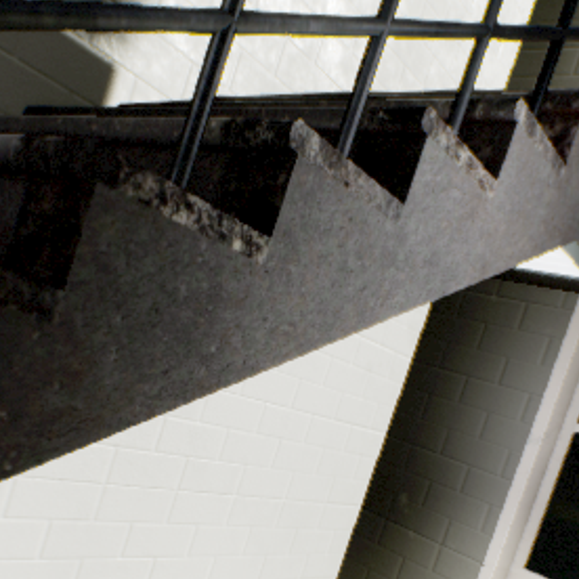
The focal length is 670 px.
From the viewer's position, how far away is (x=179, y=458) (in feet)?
9.76

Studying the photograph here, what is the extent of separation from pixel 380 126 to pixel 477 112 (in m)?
0.35

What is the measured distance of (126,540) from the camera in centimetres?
282

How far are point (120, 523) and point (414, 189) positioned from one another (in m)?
2.13

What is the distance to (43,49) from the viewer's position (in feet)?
7.65

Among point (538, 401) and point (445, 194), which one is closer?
point (445, 194)

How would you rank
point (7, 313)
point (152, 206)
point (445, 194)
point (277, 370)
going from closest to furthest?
point (7, 313) < point (152, 206) < point (445, 194) < point (277, 370)

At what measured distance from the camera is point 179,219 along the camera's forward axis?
93 centimetres

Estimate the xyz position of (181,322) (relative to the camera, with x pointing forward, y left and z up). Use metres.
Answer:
(0.95, 0.15, -0.05)

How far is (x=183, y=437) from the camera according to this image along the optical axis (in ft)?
9.76

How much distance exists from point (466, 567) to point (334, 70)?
2.69 m

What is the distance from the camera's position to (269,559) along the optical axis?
11.7 feet

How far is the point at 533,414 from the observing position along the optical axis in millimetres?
3675

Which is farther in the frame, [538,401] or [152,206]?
[538,401]

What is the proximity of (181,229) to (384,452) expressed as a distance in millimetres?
3513

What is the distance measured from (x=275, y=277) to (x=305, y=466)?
109 inches

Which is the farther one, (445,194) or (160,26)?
(445,194)

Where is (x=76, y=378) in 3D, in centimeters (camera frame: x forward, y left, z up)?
(84, 27, -12)

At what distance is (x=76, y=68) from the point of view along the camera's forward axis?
242cm

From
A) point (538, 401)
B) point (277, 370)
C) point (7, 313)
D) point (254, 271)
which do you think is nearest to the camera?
point (7, 313)

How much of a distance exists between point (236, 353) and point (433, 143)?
0.58 m

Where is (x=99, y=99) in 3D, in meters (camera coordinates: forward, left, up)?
(2.49, 0.65, 0.62)

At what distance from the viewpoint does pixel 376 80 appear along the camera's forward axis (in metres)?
3.56
